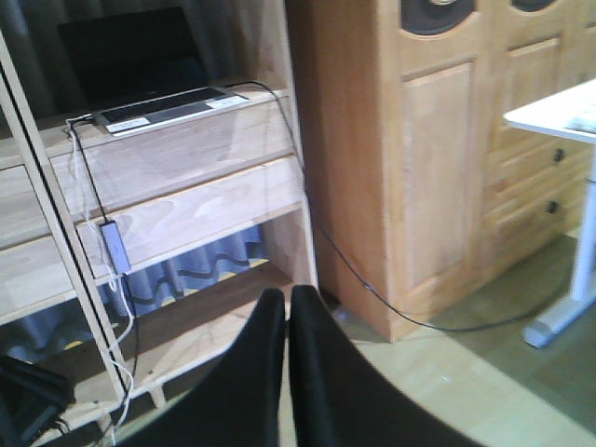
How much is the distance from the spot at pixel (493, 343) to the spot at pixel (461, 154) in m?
0.56 m.
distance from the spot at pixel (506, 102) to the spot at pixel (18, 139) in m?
1.23 m.
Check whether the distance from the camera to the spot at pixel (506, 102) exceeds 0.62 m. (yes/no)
Yes.
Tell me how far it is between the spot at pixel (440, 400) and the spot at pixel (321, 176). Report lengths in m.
0.68 m.
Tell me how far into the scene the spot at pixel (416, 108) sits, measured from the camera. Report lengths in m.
1.13 m.
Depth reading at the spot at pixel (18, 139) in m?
0.87 m.
